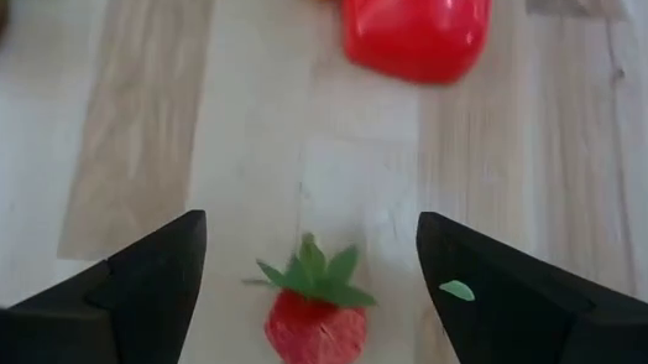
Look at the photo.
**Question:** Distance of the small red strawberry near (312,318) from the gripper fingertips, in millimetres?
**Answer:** 33

